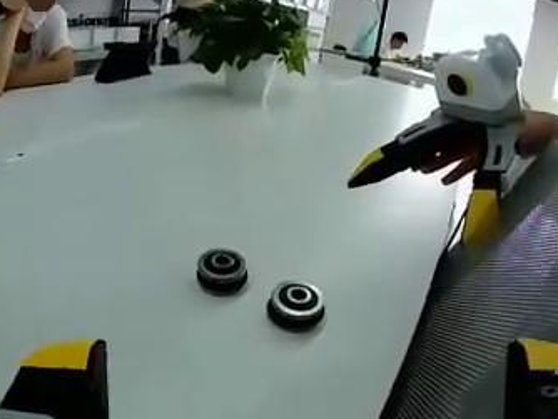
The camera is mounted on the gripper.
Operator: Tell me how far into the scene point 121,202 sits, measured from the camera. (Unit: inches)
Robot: 15.7 in
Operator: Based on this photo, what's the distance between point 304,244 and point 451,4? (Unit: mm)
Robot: 5836 mm
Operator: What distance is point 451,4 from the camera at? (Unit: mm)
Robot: 4406 mm
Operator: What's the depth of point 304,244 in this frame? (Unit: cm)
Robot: 37.2 cm
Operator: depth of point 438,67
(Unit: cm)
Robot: 28.5 cm
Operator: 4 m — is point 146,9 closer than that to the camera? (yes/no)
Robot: Yes
